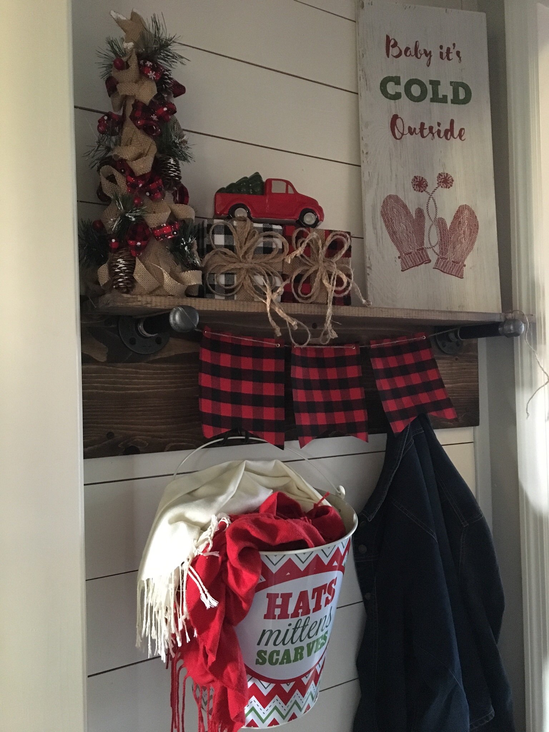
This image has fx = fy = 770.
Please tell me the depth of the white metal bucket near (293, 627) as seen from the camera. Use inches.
About 39.5 inches.
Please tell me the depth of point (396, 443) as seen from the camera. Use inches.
About 51.0 inches.
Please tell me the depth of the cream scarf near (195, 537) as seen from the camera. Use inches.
About 39.1 inches.
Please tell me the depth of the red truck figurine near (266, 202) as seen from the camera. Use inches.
About 45.1 inches.
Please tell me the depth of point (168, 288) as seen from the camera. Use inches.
About 41.1 inches.
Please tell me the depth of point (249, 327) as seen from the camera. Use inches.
About 48.3 inches.
